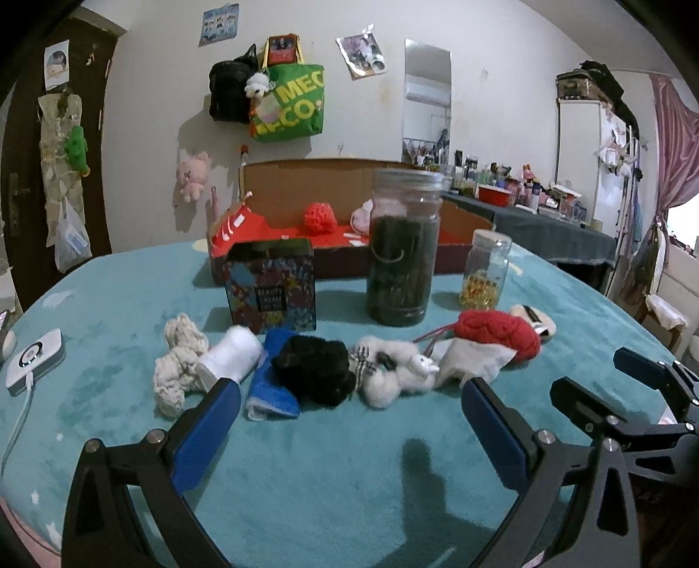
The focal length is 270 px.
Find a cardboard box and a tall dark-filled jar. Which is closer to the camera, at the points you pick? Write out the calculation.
Cardboard box: pixel (282, 188), depth ≈ 46.4 cm
Tall dark-filled jar: pixel (404, 225), depth ≈ 18.3 cm
Comparison: 18.3 < 46.4
Answer: tall dark-filled jar
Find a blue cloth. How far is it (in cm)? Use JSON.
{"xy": [353, 484], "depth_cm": 10.3}
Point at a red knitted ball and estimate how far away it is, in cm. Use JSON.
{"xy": [479, 326], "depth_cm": 18.6}
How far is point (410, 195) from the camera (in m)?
0.171
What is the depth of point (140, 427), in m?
0.110
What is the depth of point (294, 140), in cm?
112.1
